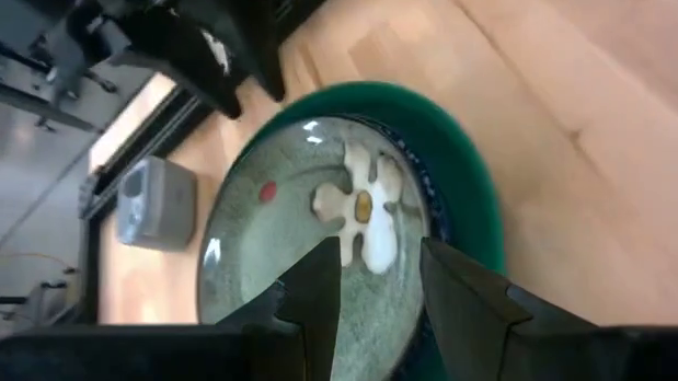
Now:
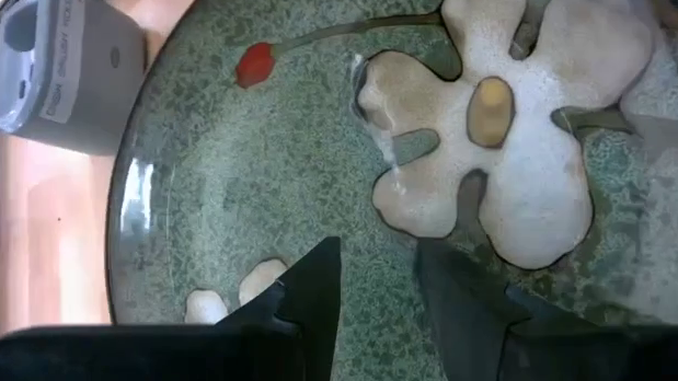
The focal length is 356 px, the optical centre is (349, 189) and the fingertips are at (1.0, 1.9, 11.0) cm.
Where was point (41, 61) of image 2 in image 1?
[144, 202]
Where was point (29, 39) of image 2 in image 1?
[136, 190]
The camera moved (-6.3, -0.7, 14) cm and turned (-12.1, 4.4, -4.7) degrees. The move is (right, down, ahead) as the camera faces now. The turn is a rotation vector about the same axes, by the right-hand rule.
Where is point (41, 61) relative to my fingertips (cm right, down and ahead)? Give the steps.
Same point in image 1: (144, 202)
Lens distortion: small
Corrected for the turn = (144, 202) rotated by (12.1, -4.4, 4.7) degrees = (104, 106)
Shift in x = 104 - 41 = 63 px
Pixels from centre = 104 - 349 = -245 px
Depth = (focal length × move right - pixels from centre × move ahead) / shift = (356 × (-6.3) - (-245) × 14) / 63 = (-2242.8 - (-3430)) / 63 = 1187.2 / 63 = 18.8 cm
Right of the camera ≈ -16.5 cm
Down from the camera ≈ -6.9 cm
Offset = (right, down, depth) - fingertips = (-16.5, -6.9, 18.8) - (1.0, 1.9, 11.0) = (-17.5, -8.8, 7.8) cm
Between the fingers? no
